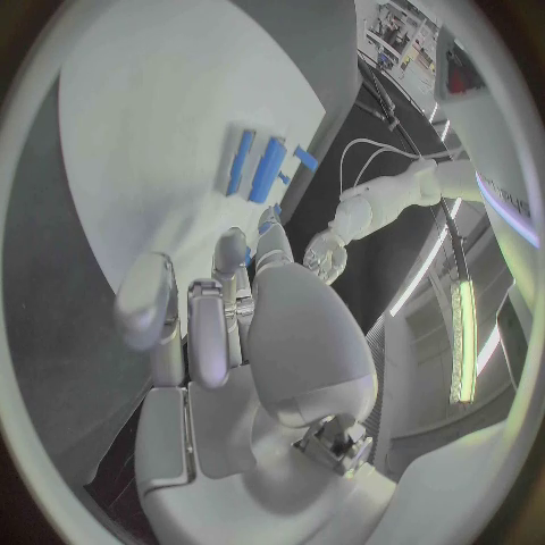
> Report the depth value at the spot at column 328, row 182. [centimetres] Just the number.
71.9
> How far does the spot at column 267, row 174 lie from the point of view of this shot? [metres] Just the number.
0.152
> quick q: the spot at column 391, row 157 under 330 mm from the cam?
No
